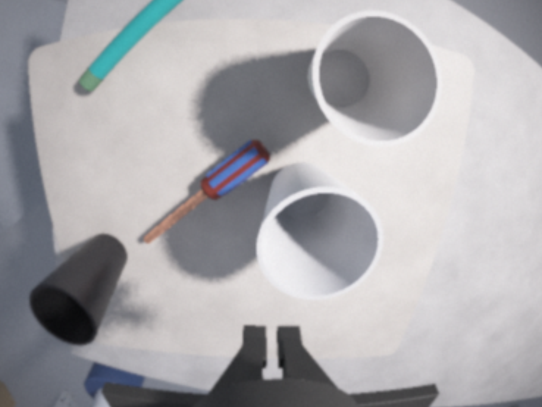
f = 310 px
Query: closest to cam between the marker at column 140, row 28 and pixel column 467, row 188?
Result: The marker at column 140, row 28.
Query: closest to cam between pixel column 147, row 25 and pixel column 91, row 100?
Result: Pixel column 147, row 25.
Query: closest to cam between pixel column 460, row 297 and pixel column 457, row 127?
Result: Pixel column 457, row 127.
Query: closest to cam between the screwdriver at column 221, row 181 and pixel column 370, row 143?
Result: Pixel column 370, row 143.
Query: Need depth of the cup at column 316, row 234 from the camera. No need to be exact.
Result: Around 26 cm.
Query: Along the viewing direction, how far away is pixel column 320, row 112? No need to be exact.
Result: Around 25 cm.
Query: If I drew a straight line from the cup at column 316, row 234 to the marker at column 140, row 28, how long would it be? No need to be exact.
Result: Around 22 cm.
Query: How far is the screwdriver at column 221, row 181 to pixel column 320, row 112? No need to be exact.
Result: Around 10 cm.
